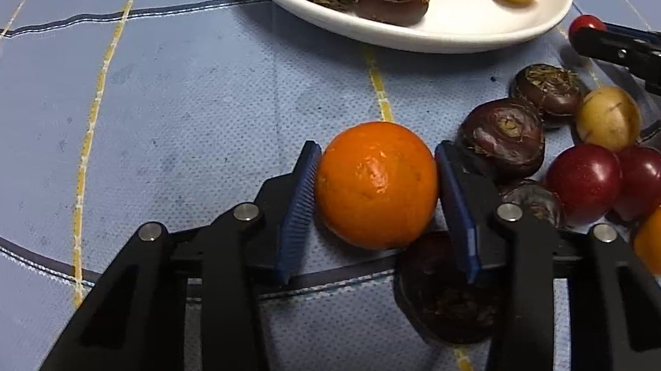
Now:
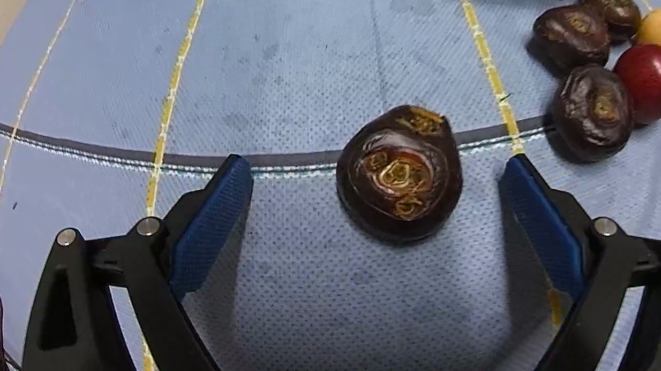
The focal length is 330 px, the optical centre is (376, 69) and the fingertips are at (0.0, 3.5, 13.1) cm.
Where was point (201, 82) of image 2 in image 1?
[104, 193]
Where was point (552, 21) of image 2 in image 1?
[480, 129]
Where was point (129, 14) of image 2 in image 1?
[36, 91]
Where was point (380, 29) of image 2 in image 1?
[283, 137]
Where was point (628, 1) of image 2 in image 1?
[570, 85]
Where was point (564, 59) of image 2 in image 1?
[491, 173]
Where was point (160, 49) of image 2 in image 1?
[63, 145]
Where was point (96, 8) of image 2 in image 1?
[6, 76]
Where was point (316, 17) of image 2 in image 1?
[215, 119]
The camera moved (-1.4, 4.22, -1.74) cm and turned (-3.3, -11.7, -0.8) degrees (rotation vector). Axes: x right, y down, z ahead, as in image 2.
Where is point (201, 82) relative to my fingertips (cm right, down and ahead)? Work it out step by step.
In image 1: (104, 193)
Lens distortion: too large to triangulate
Estimated depth ≈ 14.9 cm
Right of the camera ≈ -8.8 cm
Down from the camera ≈ 0.7 cm
From the fingertips = (right, down, depth) - fingertips = (-8.8, 0.7, 14.9) - (0.0, 3.5, 13.1) = (-8.8, -2.8, 1.8) cm
Would the fingertips close on that exact spot? no
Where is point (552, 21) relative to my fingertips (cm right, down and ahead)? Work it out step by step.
In image 1: (480, 129)
Lens distortion: too large to triangulate
Estimated depth ≈ 14.1 cm
Right of the camera ≈ 8.4 cm
Down from the camera ≈ -2.3 cm
From the fingertips = (right, down, depth) - fingertips = (8.4, -2.3, 14.1) - (0.0, 3.5, 13.1) = (8.4, -5.8, 1.0) cm
Would the fingertips close on that exact spot? no
